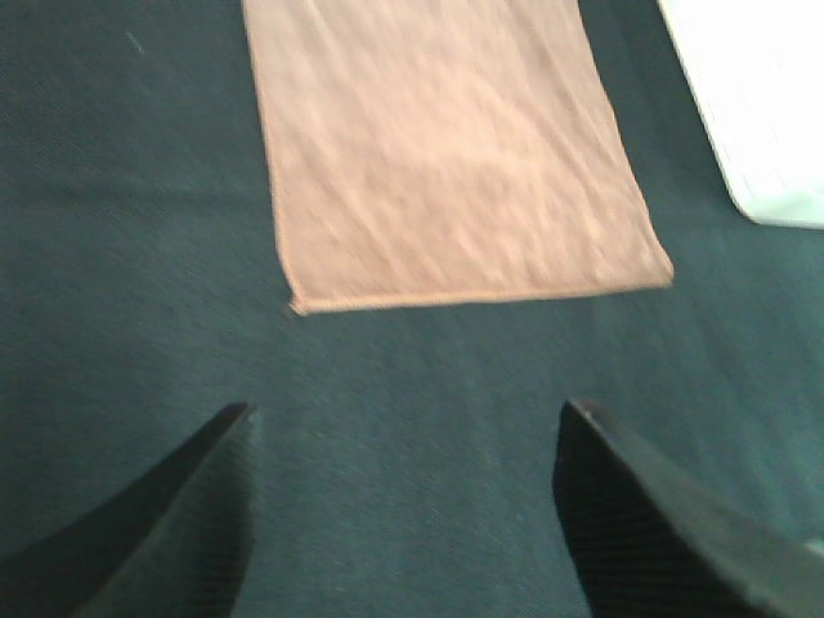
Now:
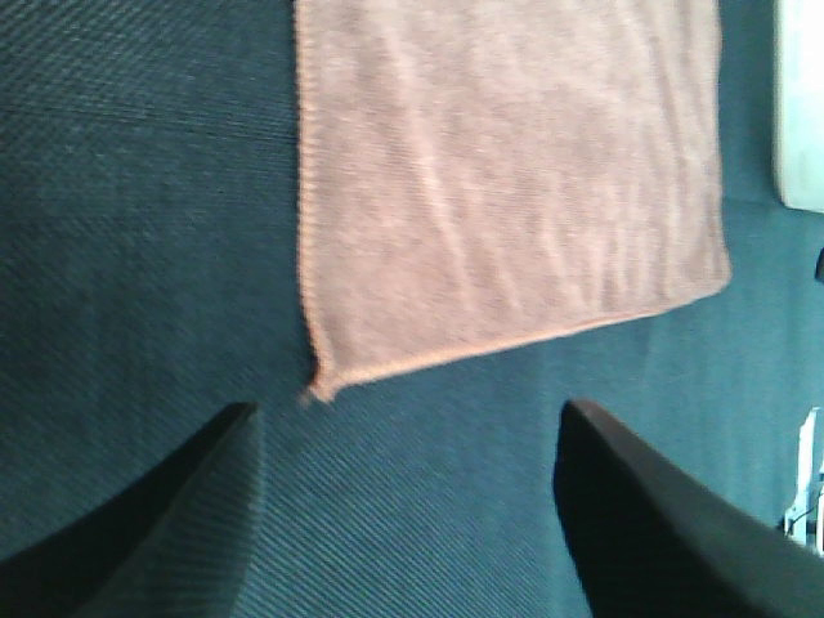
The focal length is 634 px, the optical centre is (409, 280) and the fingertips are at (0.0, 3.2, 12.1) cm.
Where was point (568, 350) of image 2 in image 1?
[499, 310]
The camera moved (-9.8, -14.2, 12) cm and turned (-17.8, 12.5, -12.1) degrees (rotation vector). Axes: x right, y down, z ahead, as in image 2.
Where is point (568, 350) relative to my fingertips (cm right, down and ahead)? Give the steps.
Match in image 1: (499, 310)
Lens distortion: small
Corrected for the turn = (499, 310) rotated by (17.8, -12.5, 12.1) degrees = (373, 114)
Shift in y = 114 - 350 = -236 px
Pixels from centre = 114 - 280 = -166 px
Depth = (focal length · move down - pixels from centre · move ahead) / shift = (634 · (-14.2) - (-166) · 12) / (-236) = (-9002.8 - (-1992)) / (-236) = -7010.8 / (-236) = 29.7 cm
Right of the camera = (x - centre x) · depth / focal length = (568 - 409) · 29.7 / 634 = 7.4 cm
Down from the camera = (y - centre y) · depth / focal length = (350 - 280) · 29.7 / 634 = 3.3 cm
Offset = (right, down, depth) - fingertips = (7.4, 3.3, 29.7) - (0.0, 3.2, 12.1) = (7.4, 0.1, 17.6) cm
Would closing now pinch that exact spot? no
